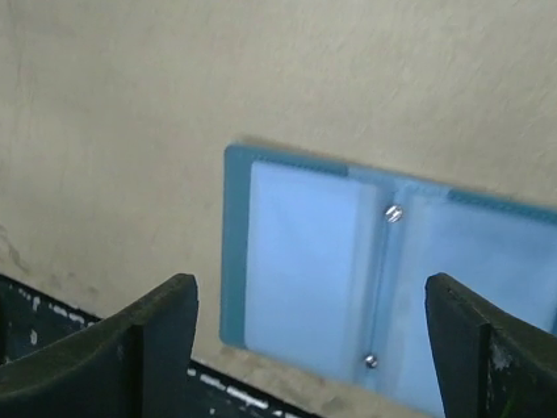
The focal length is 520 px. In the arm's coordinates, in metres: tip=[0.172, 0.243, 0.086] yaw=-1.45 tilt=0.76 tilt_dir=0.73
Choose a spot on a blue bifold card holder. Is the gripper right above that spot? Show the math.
Blue bifold card holder: at (334, 246)
Spot straight below the gripper: (396, 223)
Error right in the picture ≈ -0.028 m
Error up in the picture ≈ -0.014 m
Picture right, in the arm's axes = (cos(yaw), sin(yaw)) = (cos(-1.45), sin(-1.45)) = (0.121, -0.993)
Picture up, in the arm's axes = (-sin(yaw), cos(yaw)) = (0.993, 0.121)
Move = error right × picture right + error up × picture up = -0.028 × (0.121, -0.993) + (-0.014) × (0.993, 0.121) = (-0.017, 0.026) m
Target = tip + move = (0.172, 0.243) + (-0.017, 0.026) = (0.155, 0.269) m
Length of the move = √((-0.017)² + 0.026²) = 0.031 m
Lined up (within 0.02 m)? 0.031 ≥ 0.02, so no
